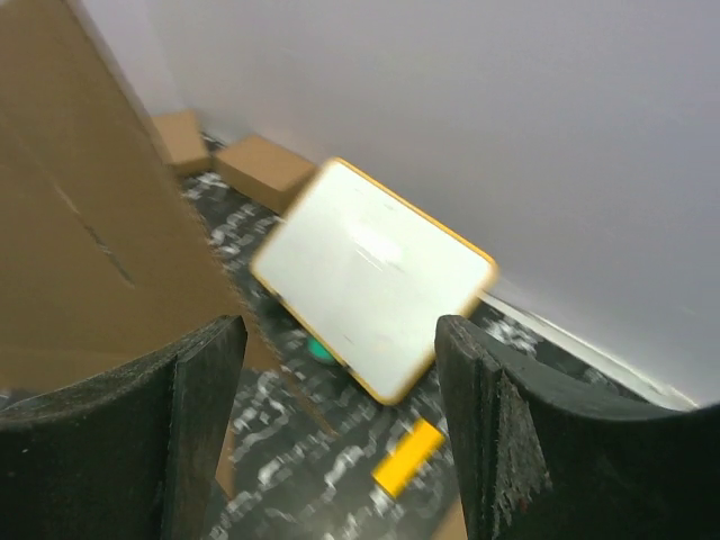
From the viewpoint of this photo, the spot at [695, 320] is 477 mm away.
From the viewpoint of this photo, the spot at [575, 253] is 537 mm away.
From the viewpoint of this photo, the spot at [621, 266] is 504 mm away.
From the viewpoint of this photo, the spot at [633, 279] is 502 mm away.
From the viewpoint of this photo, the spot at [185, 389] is 99 mm away.
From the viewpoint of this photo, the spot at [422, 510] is 459 mm away.
